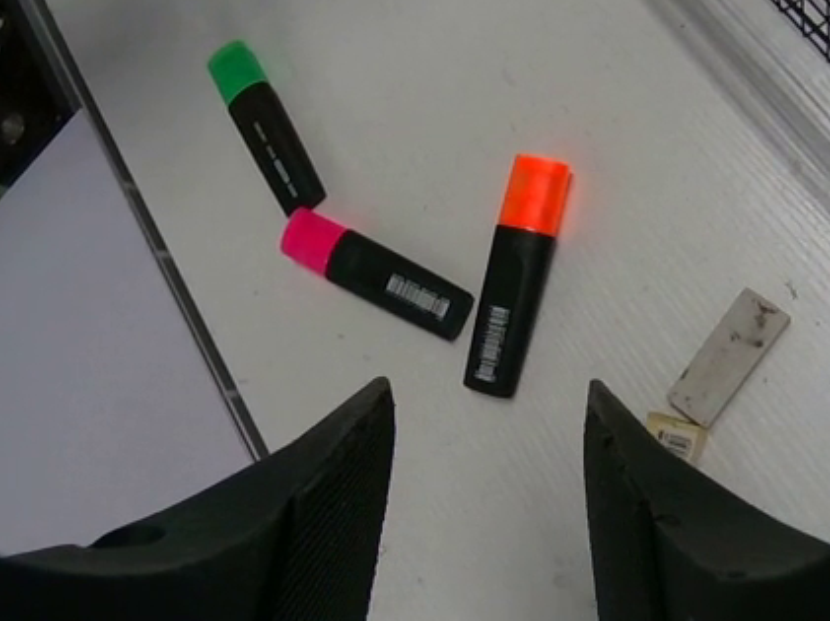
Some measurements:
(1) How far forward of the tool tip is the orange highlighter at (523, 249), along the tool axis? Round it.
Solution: 6 in
